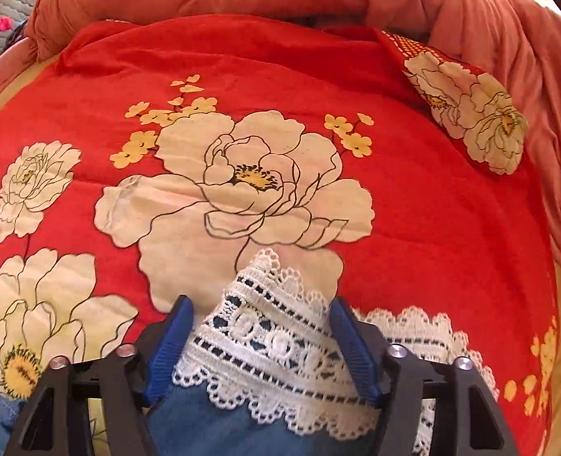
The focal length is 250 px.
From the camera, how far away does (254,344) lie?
9.9 centimetres

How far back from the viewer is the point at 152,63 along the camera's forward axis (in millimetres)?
225

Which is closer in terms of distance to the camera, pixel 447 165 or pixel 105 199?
pixel 105 199

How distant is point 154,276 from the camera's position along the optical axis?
113mm

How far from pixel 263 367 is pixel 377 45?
31.2cm

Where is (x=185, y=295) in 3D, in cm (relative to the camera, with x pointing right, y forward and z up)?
(-4.2, 10.2, -3.0)

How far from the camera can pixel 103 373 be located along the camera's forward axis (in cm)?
5.4

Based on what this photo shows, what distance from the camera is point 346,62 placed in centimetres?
22.6

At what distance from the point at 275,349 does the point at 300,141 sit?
138 mm

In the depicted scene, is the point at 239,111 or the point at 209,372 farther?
the point at 239,111

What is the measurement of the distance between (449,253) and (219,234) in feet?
0.50

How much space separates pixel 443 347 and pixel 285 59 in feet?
0.95

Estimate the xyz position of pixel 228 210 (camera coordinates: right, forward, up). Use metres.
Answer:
(-0.029, 0.138, 0.010)

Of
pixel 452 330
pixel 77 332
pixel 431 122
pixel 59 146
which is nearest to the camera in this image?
pixel 77 332

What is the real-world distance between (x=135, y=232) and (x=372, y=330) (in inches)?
5.02

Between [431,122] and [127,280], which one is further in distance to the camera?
[431,122]

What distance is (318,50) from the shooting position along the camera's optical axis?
0.23 meters

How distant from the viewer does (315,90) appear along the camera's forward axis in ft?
0.71

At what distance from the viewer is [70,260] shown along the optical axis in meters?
0.11

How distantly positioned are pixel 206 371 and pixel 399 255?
12.3cm

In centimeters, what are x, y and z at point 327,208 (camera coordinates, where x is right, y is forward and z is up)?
(2.8, 14.9, 1.1)

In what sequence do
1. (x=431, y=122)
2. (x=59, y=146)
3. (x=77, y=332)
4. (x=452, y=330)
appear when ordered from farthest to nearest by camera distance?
1. (x=431, y=122)
2. (x=59, y=146)
3. (x=452, y=330)
4. (x=77, y=332)

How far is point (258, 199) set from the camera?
14.5 centimetres
